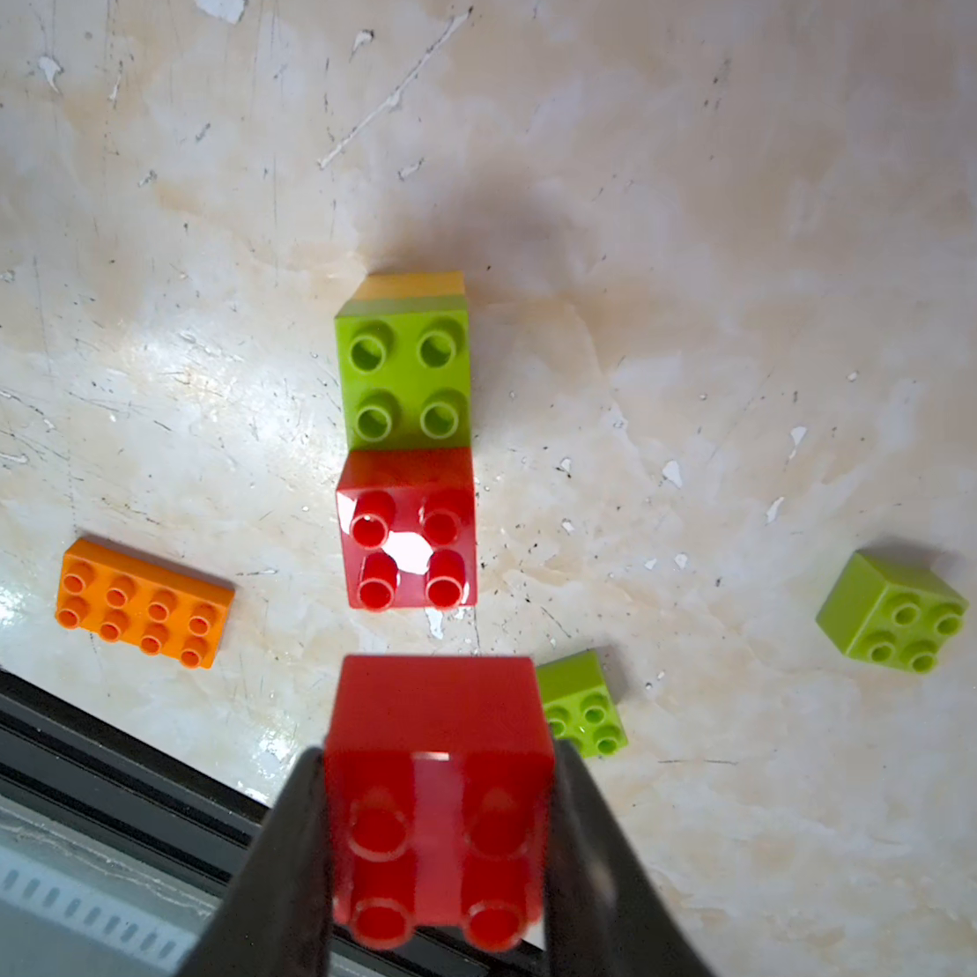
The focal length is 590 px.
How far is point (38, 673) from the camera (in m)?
0.256
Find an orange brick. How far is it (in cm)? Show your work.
Position in the image: (125, 598)
Opposite edges: (60, 578), (222, 631)
Span in pixels = sqrt((222 - 60)^2 + (631 - 578)^2) = 170 px
Real span: about 6.3 cm
Depth = focal length * real span / span in pixels = 590 * 6.3 / 170 = 21.9 cm
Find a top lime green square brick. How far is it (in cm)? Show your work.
Position in the image: (401, 326)
Opposite edges: (340, 364), (468, 359)
Span in pixels = sqrt((468 - 340)^2 + (364 - 359)^2) = 128 px
Real span: about 3.1 cm
Depth = focal length * real span / span in pixels = 590 * 3.1 / 128 = 14.3 cm
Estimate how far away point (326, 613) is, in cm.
24.1
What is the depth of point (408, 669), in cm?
9.3
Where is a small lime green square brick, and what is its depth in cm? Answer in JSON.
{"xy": [888, 617], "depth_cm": 20.8}
